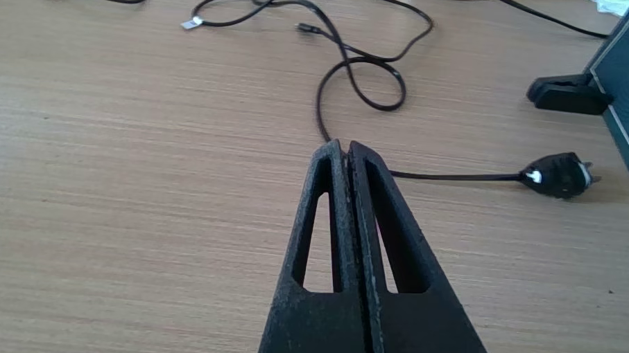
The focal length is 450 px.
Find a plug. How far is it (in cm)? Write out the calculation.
Position in the image: (557, 175)
Edges: (556, 154), (563, 198)
Span in pixels = √((563 − 556)² + (198 − 154)²) = 45 px
Actual span ≈ 3.0 cm
Depth = focal length × actual span / span in pixels = 450 × 3.0 / 45 = 30.0 cm
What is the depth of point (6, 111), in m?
0.315
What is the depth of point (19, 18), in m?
0.385
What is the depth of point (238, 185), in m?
0.292
